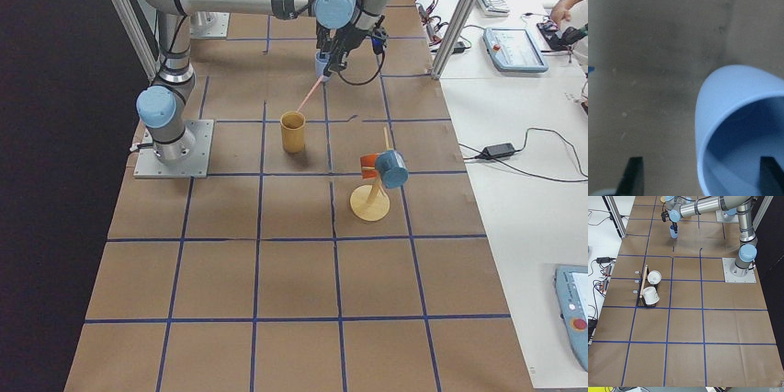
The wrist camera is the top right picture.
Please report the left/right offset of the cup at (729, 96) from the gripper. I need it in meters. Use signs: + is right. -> +0.013
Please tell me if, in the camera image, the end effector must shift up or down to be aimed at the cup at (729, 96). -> up
